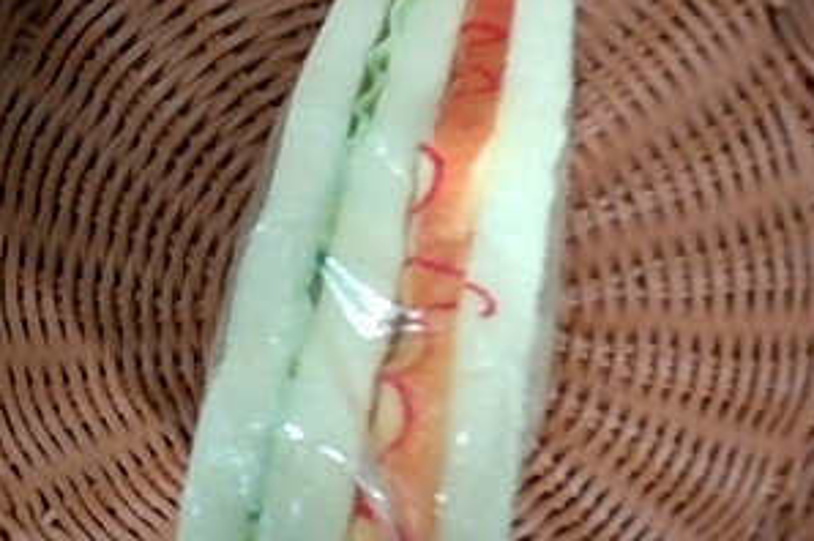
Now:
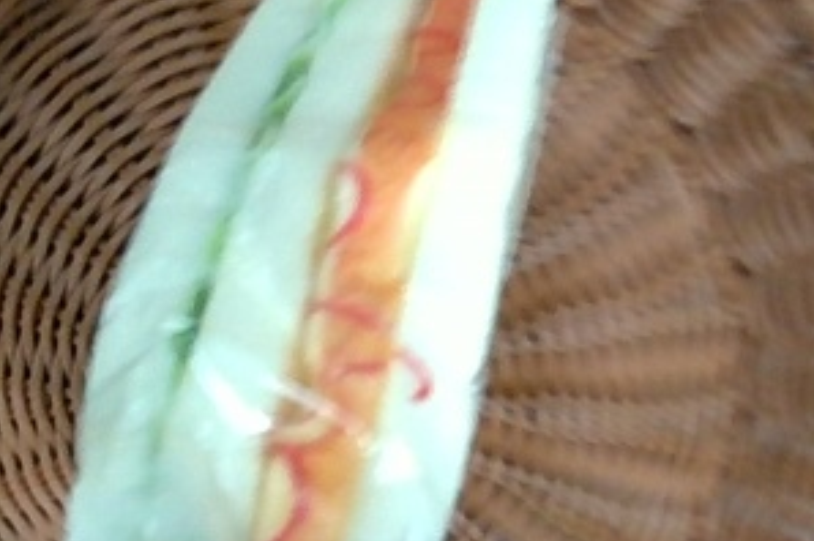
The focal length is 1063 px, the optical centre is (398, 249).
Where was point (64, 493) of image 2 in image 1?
[143, 401]
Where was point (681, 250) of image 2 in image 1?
[794, 206]
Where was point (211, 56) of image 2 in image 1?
out of view
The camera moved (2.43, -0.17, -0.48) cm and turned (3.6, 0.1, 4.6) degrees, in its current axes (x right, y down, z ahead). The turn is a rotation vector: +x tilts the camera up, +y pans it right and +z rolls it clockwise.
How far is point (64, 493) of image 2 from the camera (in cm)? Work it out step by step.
Same point in image 1: (143, 401)
Lens distortion: small
Corrected for the turn = (143, 401) rotated by (-3.6, -0.1, -4.6) degrees = (154, 490)
Disparity in x = 154 - 64 = 90 px
Pixels from centre = 154 - 398 = -244 px
Depth = (focal length · move right - pixels from centre · move ahead) / disparity = (1063 · 2.43 - (-244) · (-0.48)) / 90 = (2583.09 - 117.12) / 90 = 2465.97 / 90 = 27.4 cm
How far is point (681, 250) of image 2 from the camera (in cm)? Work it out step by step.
Same point in image 1: (794, 206)
Lens distortion: small
Corrected for the turn = (794, 206) rotated by (-3.6, -0.1, -4.6) degrees = (789, 241)
Disparity in x = 789 - 681 = 108 px
Pixels from centre = 789 - 398 = 391 px
Depth = (focal length · move right - pixels from centre · move ahead) / disparity = (1063 · 2.43 - 391 · (-0.48)) / 108 = (2583.09 - (-187.68)) / 108 = 2770.77 / 108 = 25.7 cm
